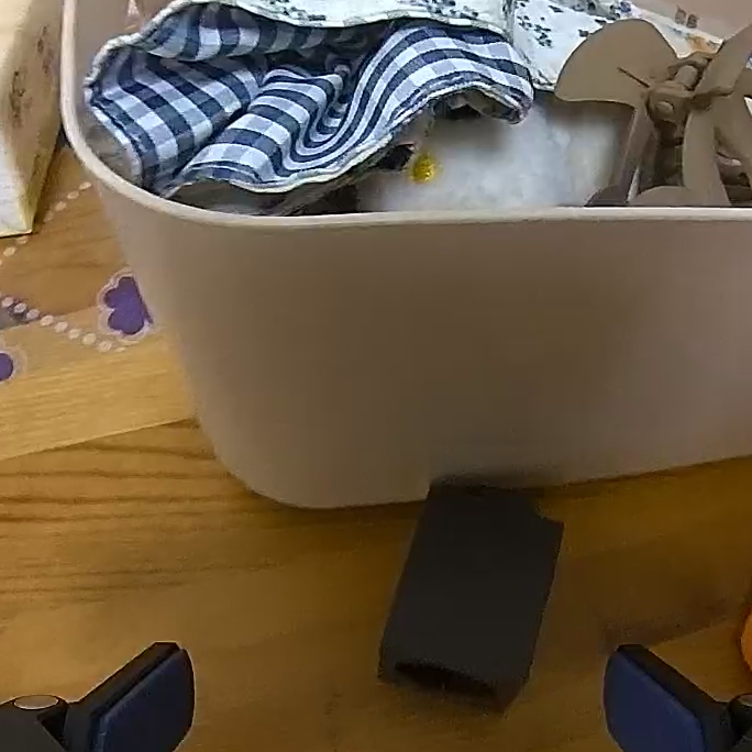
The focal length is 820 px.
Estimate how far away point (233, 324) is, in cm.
12.7
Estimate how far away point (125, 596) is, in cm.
20.0
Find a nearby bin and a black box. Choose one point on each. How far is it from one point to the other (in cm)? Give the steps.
Nearby bin: pixel (625, 358), depth ≈ 14.5 cm
Black box: pixel (471, 595), depth ≈ 17.1 cm
Offset in the image plane ≈ 5.4 cm
Depth offset = 17.1 − 14.5 = 2.6 cm
Total distance = √(offset in the image plane² + depth offset²) = √(5.4² + 2.6²) = 6.0 cm
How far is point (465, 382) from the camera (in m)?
0.15
